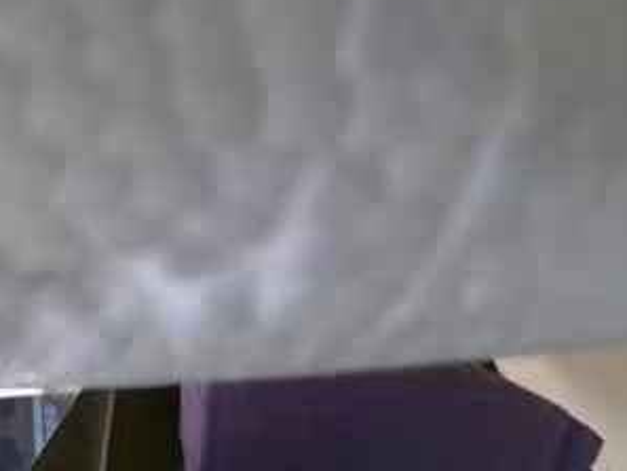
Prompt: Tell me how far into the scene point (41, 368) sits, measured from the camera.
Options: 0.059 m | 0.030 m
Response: 0.059 m

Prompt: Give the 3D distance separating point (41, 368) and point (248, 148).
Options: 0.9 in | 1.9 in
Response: 0.9 in

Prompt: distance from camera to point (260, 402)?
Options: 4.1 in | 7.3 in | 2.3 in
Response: 2.3 in

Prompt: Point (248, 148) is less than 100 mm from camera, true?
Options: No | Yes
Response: Yes

